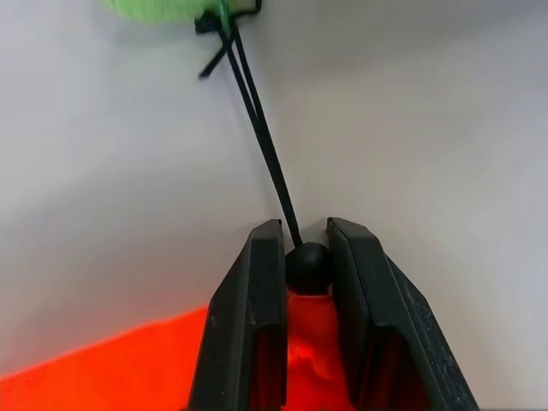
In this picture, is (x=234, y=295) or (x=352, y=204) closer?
(x=234, y=295)

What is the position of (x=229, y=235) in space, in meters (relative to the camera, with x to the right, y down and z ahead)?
(-0.014, 0.009, 0.107)

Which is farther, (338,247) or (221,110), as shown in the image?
(221,110)

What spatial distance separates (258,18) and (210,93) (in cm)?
3.3

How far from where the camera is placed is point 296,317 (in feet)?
0.298

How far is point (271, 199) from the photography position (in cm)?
10.9

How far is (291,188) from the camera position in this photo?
10.9cm

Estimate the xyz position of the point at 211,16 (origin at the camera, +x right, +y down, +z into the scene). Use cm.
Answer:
(-2.0, -6.1, 10.8)

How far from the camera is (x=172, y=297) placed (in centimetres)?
10.3

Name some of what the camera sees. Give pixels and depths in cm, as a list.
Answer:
- small black bead (306, 267): 9.4 cm

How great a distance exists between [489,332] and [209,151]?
0.101 metres

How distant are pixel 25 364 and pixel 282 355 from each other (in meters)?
0.084

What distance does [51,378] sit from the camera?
0.100 metres

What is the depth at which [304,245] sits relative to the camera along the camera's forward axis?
99 mm

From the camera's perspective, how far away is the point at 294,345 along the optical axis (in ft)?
0.289

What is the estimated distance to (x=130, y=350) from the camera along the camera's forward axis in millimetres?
101

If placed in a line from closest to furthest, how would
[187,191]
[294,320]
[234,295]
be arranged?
1. [234,295]
2. [294,320]
3. [187,191]

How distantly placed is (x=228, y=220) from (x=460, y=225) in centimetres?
7.3
